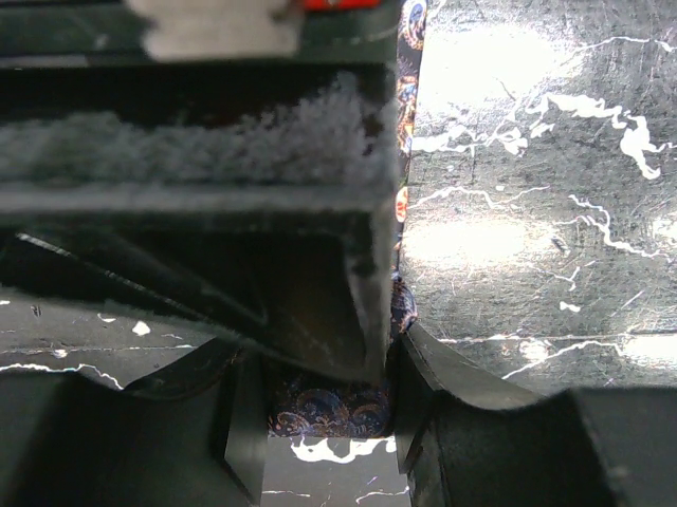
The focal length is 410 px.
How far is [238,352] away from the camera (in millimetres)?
90

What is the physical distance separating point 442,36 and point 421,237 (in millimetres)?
64

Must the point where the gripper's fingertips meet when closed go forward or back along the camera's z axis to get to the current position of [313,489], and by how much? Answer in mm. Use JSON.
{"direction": "forward", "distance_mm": 44}

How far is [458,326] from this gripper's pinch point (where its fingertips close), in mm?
50

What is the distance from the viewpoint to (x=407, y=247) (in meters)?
0.149

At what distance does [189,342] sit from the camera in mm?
162

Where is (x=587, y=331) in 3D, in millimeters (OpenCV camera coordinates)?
(99, 30, 163)

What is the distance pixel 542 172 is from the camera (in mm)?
139

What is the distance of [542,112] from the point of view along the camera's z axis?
0.433ft

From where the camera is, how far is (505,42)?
0.408ft

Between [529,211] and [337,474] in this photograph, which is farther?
[337,474]

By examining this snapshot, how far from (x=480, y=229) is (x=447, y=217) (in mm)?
13

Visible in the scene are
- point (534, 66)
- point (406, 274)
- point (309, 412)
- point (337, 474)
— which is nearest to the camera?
point (309, 412)

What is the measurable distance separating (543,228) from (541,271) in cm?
1.7

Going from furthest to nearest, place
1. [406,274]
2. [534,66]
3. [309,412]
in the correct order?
[406,274], [534,66], [309,412]

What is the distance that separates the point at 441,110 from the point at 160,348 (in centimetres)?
13.6

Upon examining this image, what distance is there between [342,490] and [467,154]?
0.528ft

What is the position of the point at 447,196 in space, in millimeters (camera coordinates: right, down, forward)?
(37, -21, 142)

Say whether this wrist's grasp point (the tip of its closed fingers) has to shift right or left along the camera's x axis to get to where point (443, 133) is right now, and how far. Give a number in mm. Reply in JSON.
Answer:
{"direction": "right", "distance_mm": 36}

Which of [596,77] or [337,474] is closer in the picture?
[596,77]

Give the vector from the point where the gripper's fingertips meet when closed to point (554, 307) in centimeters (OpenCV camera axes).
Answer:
(8.5, 0.0, 1.0)

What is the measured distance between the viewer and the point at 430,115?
0.132 metres

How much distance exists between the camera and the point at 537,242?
0.149 metres

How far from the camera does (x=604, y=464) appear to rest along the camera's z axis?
30mm

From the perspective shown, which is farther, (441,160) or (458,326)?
(458,326)

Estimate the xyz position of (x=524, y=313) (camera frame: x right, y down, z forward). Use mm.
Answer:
(72, 22, 160)

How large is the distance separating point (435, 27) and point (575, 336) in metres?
0.128
